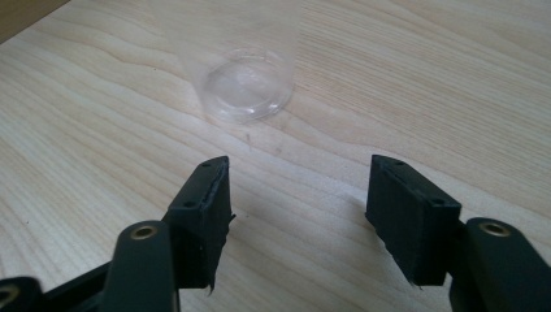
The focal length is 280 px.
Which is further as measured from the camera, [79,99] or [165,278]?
[79,99]

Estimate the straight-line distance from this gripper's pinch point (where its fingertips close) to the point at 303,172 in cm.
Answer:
0.9

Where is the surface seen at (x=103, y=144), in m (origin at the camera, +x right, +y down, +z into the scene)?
(-0.081, -0.005, 0.133)

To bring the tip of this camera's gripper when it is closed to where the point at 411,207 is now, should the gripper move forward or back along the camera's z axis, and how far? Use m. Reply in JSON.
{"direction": "back", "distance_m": 0.041}

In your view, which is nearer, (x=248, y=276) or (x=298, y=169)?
(x=248, y=276)

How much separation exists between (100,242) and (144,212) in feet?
0.063

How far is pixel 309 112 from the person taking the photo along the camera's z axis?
13.7 cm

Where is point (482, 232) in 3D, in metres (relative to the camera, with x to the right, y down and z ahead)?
(0.046, 0.017, 0.062)

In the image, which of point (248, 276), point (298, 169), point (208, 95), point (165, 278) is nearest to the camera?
point (165, 278)

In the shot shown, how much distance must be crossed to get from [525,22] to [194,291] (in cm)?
22.5

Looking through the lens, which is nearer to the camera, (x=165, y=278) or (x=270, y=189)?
(x=165, y=278)

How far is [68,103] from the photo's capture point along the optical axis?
5.82 inches

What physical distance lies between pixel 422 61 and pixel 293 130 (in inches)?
3.30

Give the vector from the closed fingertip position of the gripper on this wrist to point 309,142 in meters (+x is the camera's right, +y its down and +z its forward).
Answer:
(0.007, -0.013, 0.016)

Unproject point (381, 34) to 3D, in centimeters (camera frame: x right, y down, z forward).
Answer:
(6.2, -7.1, 16.5)

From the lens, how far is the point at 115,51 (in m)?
0.167

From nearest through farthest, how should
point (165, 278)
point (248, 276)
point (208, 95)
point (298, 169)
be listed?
point (165, 278) < point (248, 276) < point (298, 169) < point (208, 95)

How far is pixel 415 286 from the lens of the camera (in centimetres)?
9.7

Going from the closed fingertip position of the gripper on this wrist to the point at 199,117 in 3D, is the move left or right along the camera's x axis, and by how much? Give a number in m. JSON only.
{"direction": "left", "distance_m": 0.046}

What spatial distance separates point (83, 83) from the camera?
0.507 ft

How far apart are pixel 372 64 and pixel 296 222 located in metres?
0.097

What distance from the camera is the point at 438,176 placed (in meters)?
0.118

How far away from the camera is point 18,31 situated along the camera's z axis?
181 millimetres

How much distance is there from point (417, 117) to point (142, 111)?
0.443ft

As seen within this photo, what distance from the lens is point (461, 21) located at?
0.551 ft

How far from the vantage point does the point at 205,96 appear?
14.3 centimetres
